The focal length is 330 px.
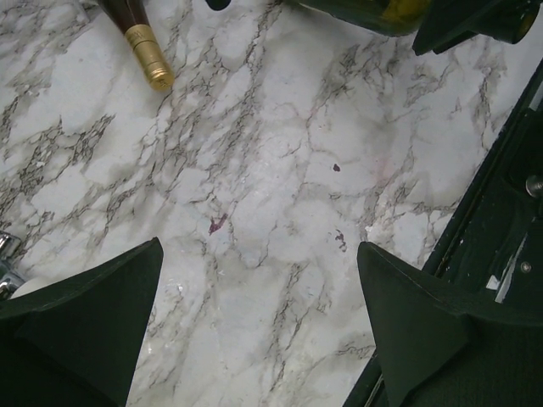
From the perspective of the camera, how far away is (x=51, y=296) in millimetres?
85

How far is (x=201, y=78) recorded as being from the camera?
390 mm

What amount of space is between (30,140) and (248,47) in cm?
26.7

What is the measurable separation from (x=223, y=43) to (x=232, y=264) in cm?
26.7

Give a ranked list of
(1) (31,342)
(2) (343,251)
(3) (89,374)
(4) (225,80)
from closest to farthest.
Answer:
1. (1) (31,342)
2. (3) (89,374)
3. (2) (343,251)
4. (4) (225,80)

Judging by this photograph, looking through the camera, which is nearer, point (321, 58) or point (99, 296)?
point (99, 296)

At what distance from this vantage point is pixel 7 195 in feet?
1.12

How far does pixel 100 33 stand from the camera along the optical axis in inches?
15.44

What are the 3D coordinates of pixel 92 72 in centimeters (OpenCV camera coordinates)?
(-21.1, -15.6, 38.0)

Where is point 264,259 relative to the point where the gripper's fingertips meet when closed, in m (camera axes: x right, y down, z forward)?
(-0.004, 0.036, 0.200)

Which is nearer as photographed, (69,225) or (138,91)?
(69,225)

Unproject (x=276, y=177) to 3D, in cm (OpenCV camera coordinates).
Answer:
(0.2, -3.3, 37.1)

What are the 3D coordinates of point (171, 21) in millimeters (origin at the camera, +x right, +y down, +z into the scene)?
(-126, -228, 404)

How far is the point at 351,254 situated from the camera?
35.9cm

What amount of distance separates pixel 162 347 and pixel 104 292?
0.840 ft

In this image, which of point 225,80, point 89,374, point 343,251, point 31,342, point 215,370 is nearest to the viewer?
point 31,342

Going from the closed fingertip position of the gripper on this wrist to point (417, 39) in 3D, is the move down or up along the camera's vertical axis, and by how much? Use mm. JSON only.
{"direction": "up", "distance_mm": 165}

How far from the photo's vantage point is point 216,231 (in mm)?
352

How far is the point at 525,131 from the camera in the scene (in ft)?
1.35

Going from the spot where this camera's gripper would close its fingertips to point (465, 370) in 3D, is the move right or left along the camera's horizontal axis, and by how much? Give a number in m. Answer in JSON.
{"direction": "right", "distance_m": 0.046}

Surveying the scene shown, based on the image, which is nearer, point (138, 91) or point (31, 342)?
point (31, 342)

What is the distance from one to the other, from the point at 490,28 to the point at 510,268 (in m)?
0.26

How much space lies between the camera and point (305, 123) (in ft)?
1.27

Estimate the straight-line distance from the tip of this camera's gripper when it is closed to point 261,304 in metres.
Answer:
0.21

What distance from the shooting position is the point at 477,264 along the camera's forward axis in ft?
1.21

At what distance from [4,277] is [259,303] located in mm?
239

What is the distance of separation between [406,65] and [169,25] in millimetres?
300
